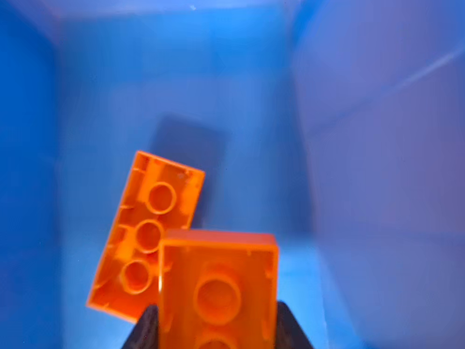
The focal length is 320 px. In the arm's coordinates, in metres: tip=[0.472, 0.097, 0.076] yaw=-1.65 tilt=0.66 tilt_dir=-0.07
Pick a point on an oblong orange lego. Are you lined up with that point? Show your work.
Oblong orange lego: at (217, 334)
Where the gripper would land if lowered straight down: (208, 324)
Error right in the image ≈ 0.003 m
Error up in the image ≈ 0.003 m
Image right, in the arm's axes = (cos(yaw), sin(yaw)) = (cos(-1.65), sin(-1.65)) = (-0.079, -0.997)
Image up, in the arm's axes = (-sin(yaw), cos(yaw)) = (0.997, -0.079)
Move = error right × image right + error up × image up = 0.003 × (-0.079, -0.997) + 0.003 × (0.997, -0.079) = (0.003, -0.003) m
New position = tip + move = (0.472, 0.097) + (0.003, -0.003) = (0.475, 0.094) m
Distance to move = √(0.003² + (-0.003)²) = 0.004 m
Lined up (within 0.02 m)? 0.004 < 0.02, so yes
